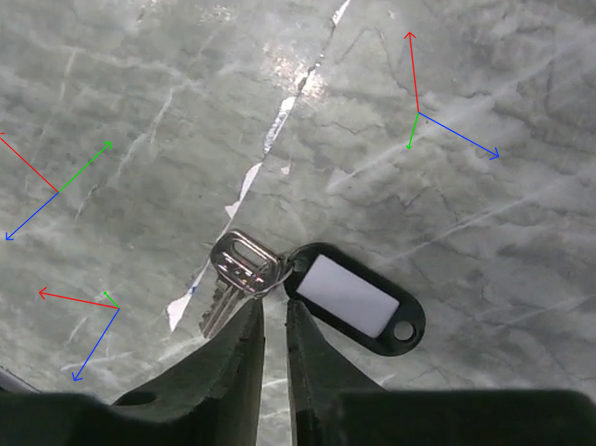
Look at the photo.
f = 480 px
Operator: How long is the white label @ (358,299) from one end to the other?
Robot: 31 mm
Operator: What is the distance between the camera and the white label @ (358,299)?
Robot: 154 mm
